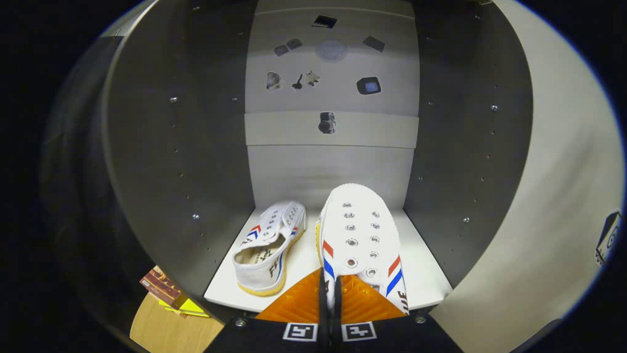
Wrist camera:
<question>What's the camera's distance to the grey cabinet at (177, 159) (cm)?</question>
<answer>18.6 cm</answer>
<question>Give an estimate of the distance between the matching sneaker at (270, 246) and the point at (406, 71). Use cm.</question>
<answer>41.6 cm</answer>
<question>Identify the one closer to the camera: the point at (162, 149) or the matching sneaker at (270, 246).</question>
<answer>the point at (162, 149)</answer>
<question>camera to the point at (233, 201) distance pls
Use cm.</question>
<answer>32.6 cm</answer>
<question>Depth of the point at (348, 244) from the viewer (cm)?</question>
<answer>14.3 cm</answer>
<question>Hey, which is nearer the camera, the point at (406, 71) or the point at (474, 284)?</question>
<answer>the point at (474, 284)</answer>
